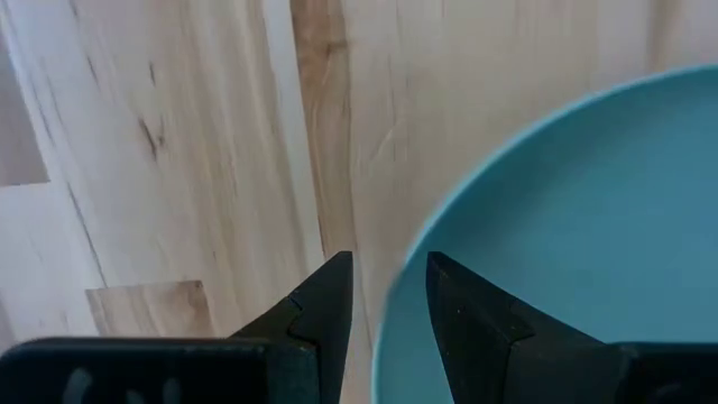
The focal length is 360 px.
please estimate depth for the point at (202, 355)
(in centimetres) roughly 3.4 cm
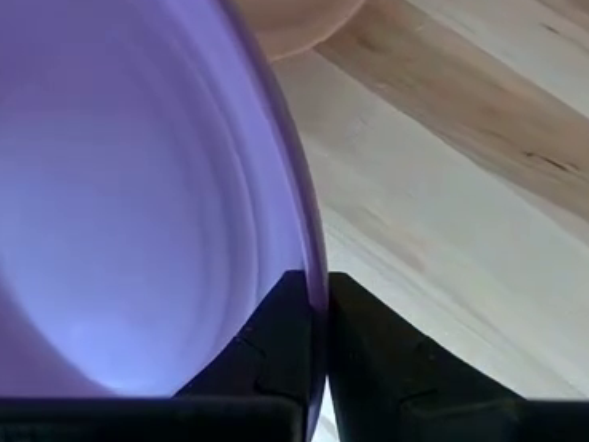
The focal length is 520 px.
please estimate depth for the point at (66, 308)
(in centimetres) roughly 17.0 cm
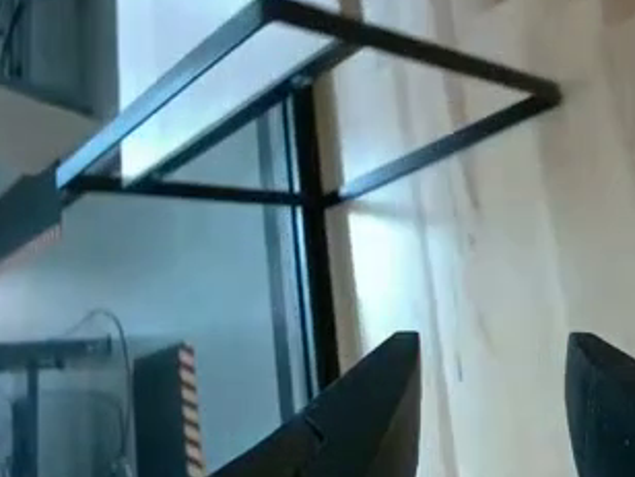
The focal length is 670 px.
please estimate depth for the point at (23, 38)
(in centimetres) roughly 336.5 cm
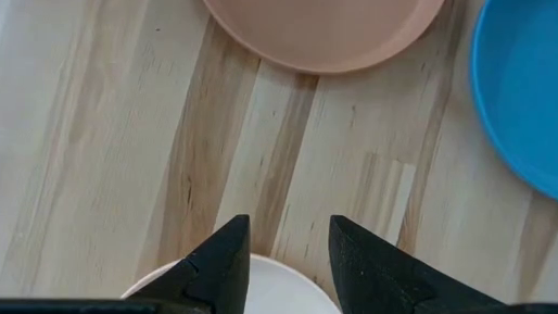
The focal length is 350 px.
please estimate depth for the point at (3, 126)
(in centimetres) roughly 23.1 cm
